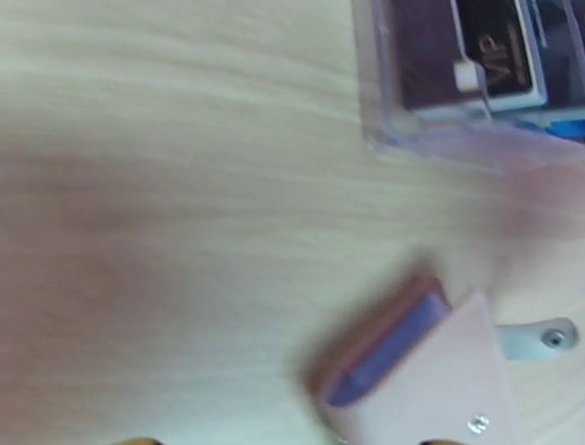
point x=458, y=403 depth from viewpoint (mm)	164
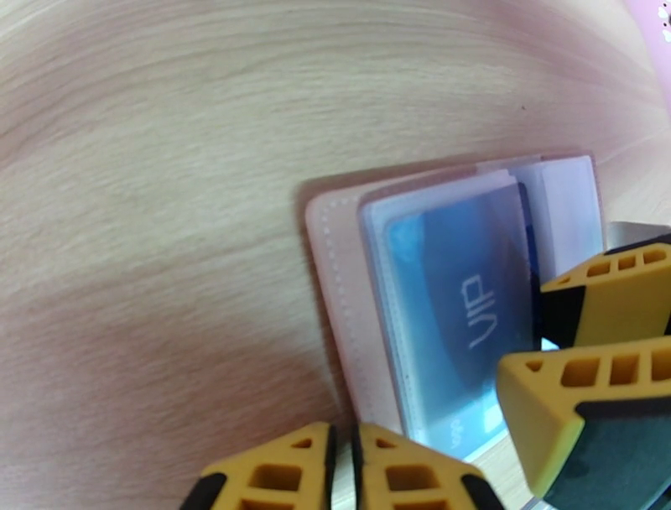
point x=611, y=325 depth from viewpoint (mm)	90
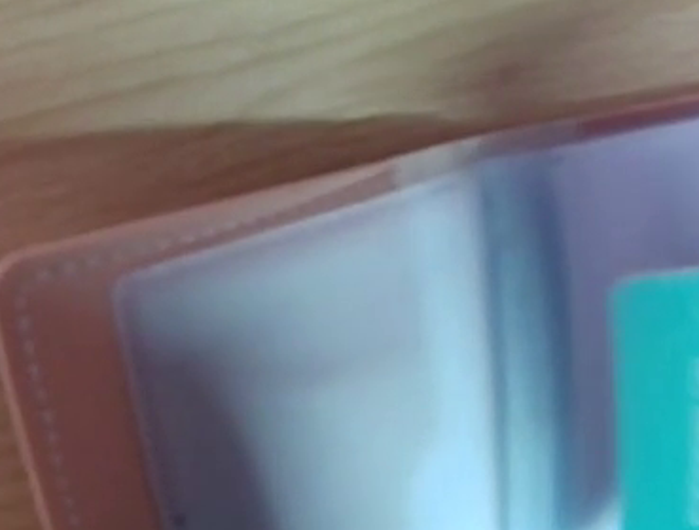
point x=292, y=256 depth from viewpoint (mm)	113
